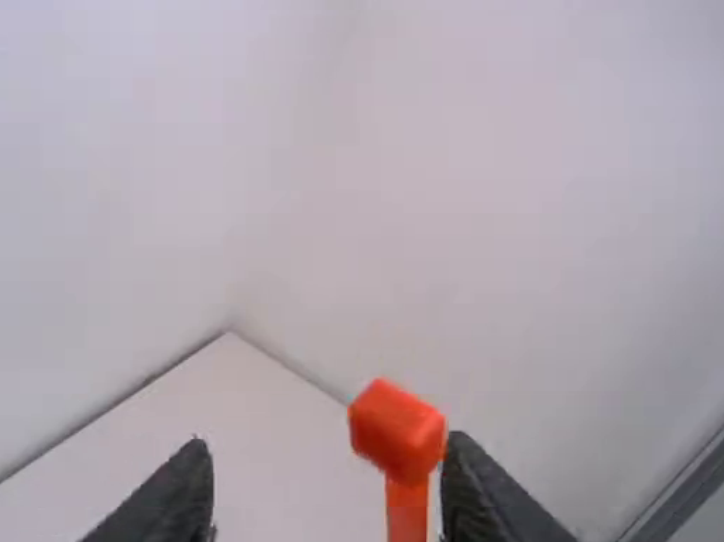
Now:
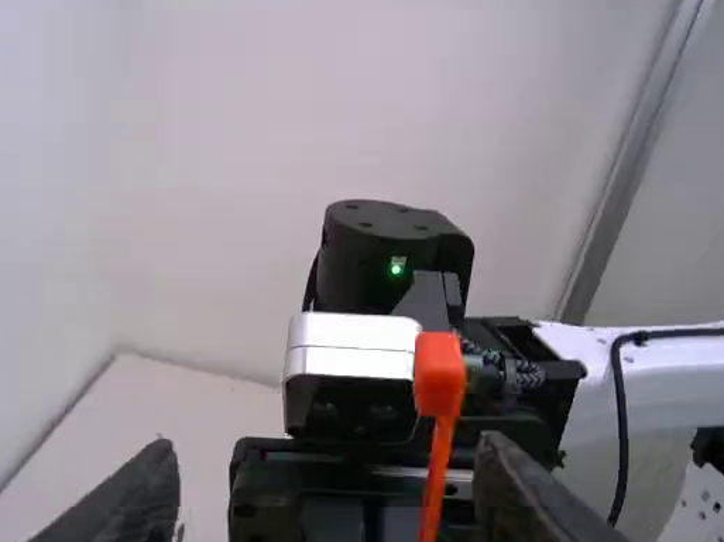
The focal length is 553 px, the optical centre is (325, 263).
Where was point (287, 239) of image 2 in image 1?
[424, 274]
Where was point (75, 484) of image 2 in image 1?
[154, 442]
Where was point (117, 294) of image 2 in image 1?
[243, 275]
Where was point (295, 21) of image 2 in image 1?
[504, 61]
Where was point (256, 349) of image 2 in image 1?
[355, 372]
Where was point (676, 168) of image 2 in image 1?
out of view
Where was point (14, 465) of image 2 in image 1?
[108, 402]
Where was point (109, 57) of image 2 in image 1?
[313, 51]
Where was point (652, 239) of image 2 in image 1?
out of view
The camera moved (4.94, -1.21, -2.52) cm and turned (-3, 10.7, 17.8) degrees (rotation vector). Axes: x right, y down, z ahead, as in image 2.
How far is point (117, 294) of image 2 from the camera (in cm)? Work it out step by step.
Same point in image 1: (243, 275)
Lens distortion: small
With the camera's turn undone = (243, 275) rotated by (3, -10.7, -17.8) degrees = (139, 288)
Parallax in x = 139 - 117 = 22 px
Pixels from centre = 139 - 325 = -186 px
Depth = (focal length * move right - pixels from centre * move ahead) / parallax = (553 * 4.94 - (-186) * (-2.52)) / 22 = (2731.82 - 468.72) / 22 = 2263.1 / 22 = 102.9 cm
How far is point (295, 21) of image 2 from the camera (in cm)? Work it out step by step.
Same point in image 1: (504, 61)
Lens distortion: small
With the camera's turn undone = (504, 61) rotated by (3, -10.7, -17.8) degrees = (327, 5)
Parallax in x = 327 - 295 = 32 px
Pixels from centre = 327 - 325 = 2 px
Depth = (focal length * move right - pixels from centre * move ahead) / parallax = (553 * 4.94 - 2 * (-2.52)) / 32 = (2731.82 - (-5.04)) / 32 = 2736.86 / 32 = 85.5 cm
